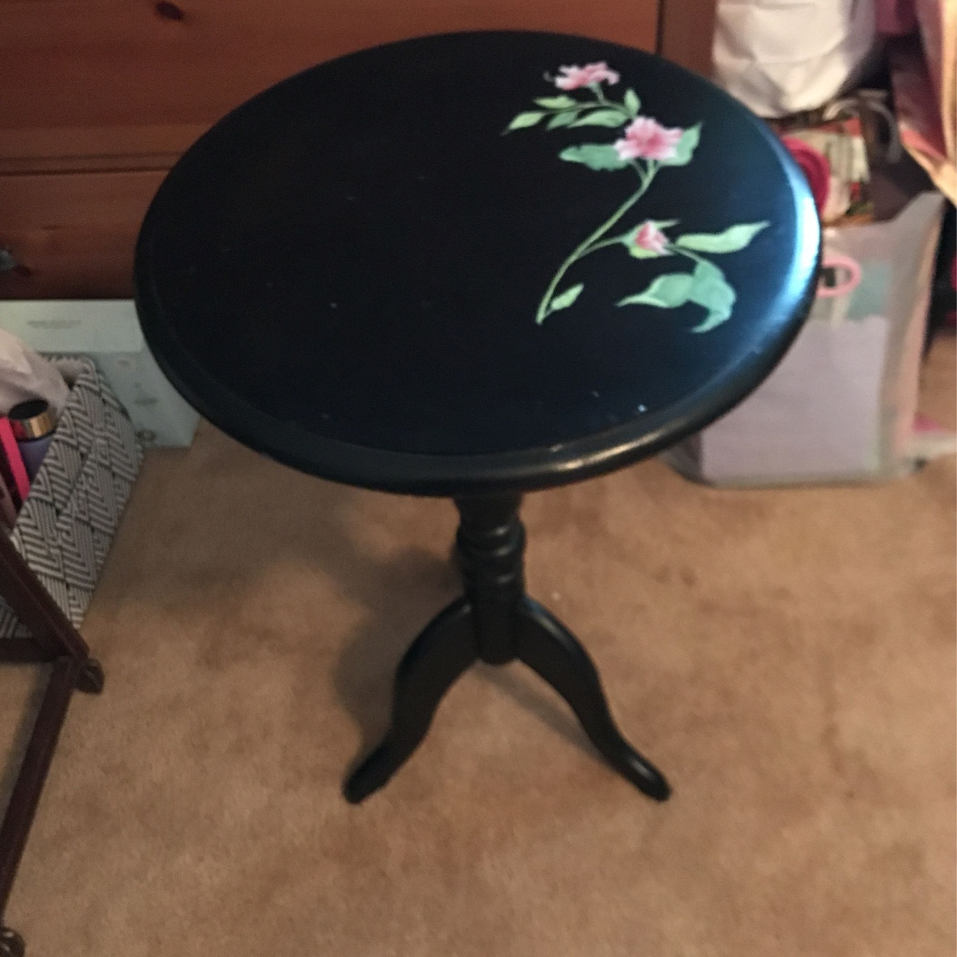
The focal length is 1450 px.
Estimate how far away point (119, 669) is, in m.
1.36
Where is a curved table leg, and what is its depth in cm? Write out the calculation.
Pixel: (581, 693)
Edge pixels: (522, 601), (658, 800)
Size in pixels = sqrt((658 - 522)**2 + (800 - 601)**2) = 241 px
Real size ~ 19.5 cm
Distance = focal length * real size / size in pixels = 1450 * 19.5 / 241 = 117.3 cm
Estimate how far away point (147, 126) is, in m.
1.30
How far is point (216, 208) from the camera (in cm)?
97.3
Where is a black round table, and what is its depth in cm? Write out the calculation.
Pixel: (479, 301)
Edge pixels: (198, 405), (801, 175)
Size in pixels = sqrt((801 - 198)**2 + (405 - 175)**2) = 645 px
Real size ~ 41.3 cm
Distance = focal length * real size / size in pixels = 1450 * 41.3 / 645 = 92.8 cm
